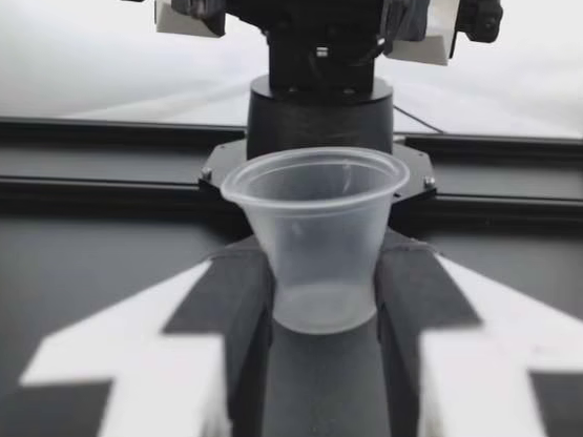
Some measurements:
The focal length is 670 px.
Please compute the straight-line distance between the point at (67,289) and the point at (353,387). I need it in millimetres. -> approximately 206 mm
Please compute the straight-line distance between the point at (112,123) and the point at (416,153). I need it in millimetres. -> approximately 341 mm
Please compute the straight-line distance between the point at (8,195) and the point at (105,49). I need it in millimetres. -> approximately 333 mm
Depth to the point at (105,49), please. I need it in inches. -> approximately 33.6 in
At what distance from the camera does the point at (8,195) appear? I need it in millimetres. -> approximately 584 mm
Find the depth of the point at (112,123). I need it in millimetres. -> approximately 753 mm
